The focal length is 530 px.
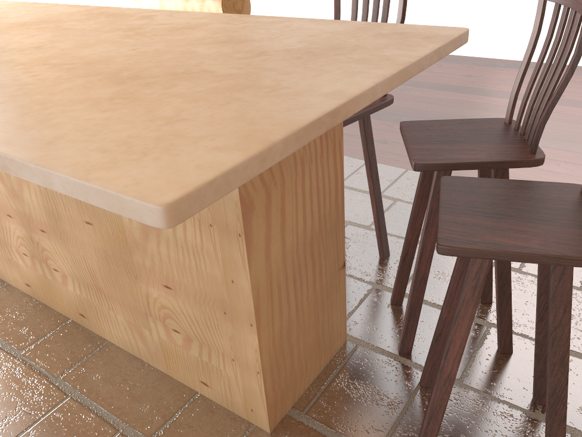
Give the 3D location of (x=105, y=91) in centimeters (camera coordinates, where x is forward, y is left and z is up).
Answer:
(118, 41, 28)

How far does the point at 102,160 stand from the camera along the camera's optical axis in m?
0.84

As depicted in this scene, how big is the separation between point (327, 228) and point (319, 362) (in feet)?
1.86

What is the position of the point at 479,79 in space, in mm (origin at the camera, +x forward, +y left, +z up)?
(5234, -1879, 1381)

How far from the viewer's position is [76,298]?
232cm

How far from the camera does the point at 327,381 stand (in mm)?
2039

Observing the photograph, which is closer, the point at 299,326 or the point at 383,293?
the point at 299,326

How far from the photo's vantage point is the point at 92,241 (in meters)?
1.99

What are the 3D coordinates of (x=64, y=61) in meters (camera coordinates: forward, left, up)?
(1.47, 0.63, 0.44)

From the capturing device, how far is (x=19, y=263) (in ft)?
8.28

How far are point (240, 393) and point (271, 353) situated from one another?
239mm

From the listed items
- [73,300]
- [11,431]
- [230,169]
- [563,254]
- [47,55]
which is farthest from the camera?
[73,300]

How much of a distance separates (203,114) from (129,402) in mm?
1430

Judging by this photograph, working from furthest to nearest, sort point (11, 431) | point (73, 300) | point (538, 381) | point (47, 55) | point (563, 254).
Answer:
point (73, 300) > point (11, 431) > point (538, 381) > point (47, 55) > point (563, 254)

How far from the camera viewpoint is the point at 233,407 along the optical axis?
193 centimetres

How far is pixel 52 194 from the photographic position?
2000 millimetres

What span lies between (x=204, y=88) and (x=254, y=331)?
793mm

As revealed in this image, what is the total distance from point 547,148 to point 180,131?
347 centimetres

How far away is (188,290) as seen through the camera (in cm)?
174

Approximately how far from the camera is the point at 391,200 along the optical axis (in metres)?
3.24

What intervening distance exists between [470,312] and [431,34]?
2.54 ft

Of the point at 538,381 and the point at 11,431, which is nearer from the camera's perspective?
the point at 538,381

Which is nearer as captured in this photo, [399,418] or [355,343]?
[399,418]
